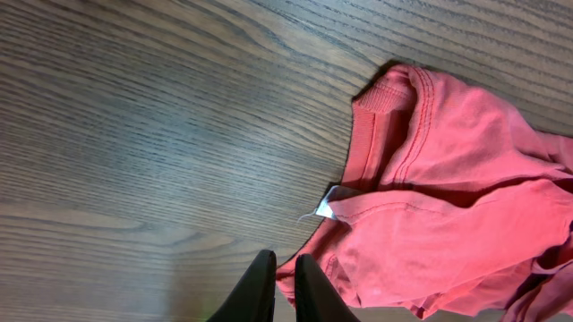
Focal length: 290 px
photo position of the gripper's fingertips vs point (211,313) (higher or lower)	higher
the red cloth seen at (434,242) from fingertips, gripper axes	125 mm right, 97 mm down, 120 mm forward
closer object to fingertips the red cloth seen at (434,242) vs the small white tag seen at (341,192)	the small white tag
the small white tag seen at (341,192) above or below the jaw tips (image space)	above
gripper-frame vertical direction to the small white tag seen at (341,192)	down
